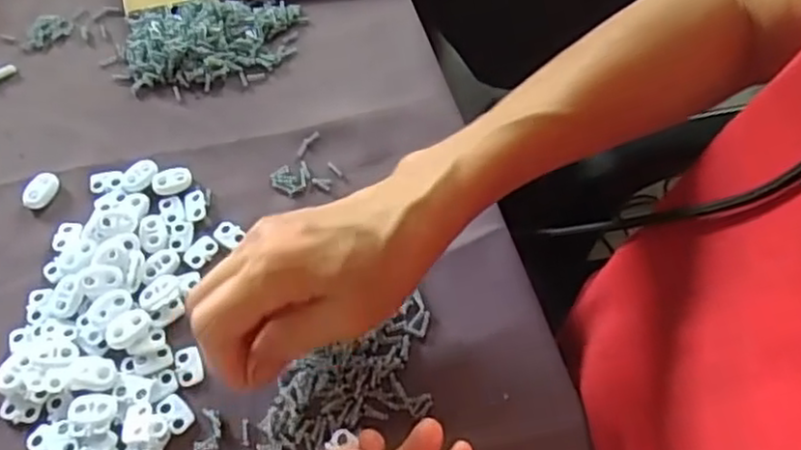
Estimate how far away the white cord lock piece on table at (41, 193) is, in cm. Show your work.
Edge pixels: (54, 173), (27, 208)
Physical size ≈ 2.5 cm
Size in the image = √((54 − 27)² + (208 − 173)²) = 44 px
Focal length ≈ 700 px
Distance from the camera = focal length × physical size ÷ size in the image = 700 × 2.5 ÷ 44 = 39.8 cm
